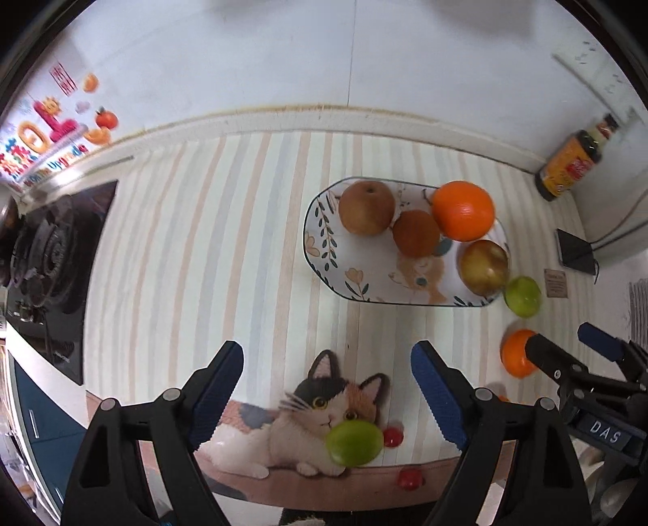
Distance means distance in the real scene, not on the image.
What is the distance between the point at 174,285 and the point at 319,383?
0.23 metres

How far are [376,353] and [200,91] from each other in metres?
0.44

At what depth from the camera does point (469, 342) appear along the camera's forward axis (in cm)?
27.2

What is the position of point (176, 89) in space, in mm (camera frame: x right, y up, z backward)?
(-229, 285, -246)

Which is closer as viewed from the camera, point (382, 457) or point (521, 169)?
point (382, 457)

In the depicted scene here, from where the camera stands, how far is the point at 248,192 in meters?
0.33

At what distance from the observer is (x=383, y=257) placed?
11.52 inches

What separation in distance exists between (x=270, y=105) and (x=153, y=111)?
0.21m

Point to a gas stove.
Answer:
[52,259]

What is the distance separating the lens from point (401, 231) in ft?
0.86

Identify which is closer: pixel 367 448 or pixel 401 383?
pixel 367 448

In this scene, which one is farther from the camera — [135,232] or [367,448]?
[135,232]

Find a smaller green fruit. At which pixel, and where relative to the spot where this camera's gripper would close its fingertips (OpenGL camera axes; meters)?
(355, 442), offset (0.030, -0.132, -0.074)

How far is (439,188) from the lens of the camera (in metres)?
0.27

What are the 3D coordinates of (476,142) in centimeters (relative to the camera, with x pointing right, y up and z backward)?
(25.8, 22.7, -32.1)

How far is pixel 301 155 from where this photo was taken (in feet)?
1.12

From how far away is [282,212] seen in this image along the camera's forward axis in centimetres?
31.6

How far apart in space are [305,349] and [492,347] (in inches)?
9.80

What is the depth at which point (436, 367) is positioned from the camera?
0.293ft
